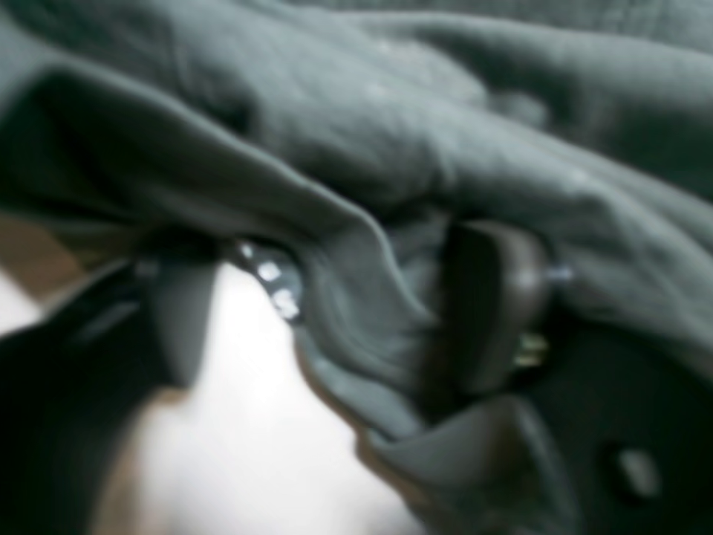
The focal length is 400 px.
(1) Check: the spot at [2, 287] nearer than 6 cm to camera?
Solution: No
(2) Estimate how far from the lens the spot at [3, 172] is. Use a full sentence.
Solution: Along the camera's viewing axis, the spot at [3, 172] is 8.3 cm out.
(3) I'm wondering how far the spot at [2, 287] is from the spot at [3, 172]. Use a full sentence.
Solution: In the real scene, the spot at [3, 172] and the spot at [2, 287] are separated by 3.3 cm, point to point.
